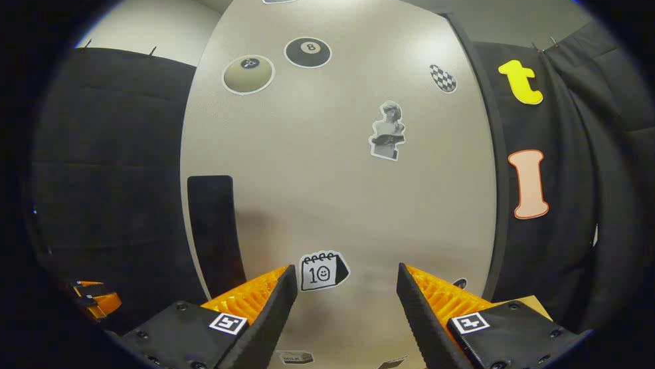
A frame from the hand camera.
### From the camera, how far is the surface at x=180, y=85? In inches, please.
Roughly 5.1 in.

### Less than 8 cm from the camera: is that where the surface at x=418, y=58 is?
no

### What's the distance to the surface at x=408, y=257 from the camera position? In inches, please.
Maybe 7.4 in.

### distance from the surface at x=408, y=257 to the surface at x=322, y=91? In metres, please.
My estimate is 0.196 m.

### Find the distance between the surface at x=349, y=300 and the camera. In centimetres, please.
Looks like 17.0 cm.

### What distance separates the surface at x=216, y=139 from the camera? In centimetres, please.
Close to 14.3 cm.

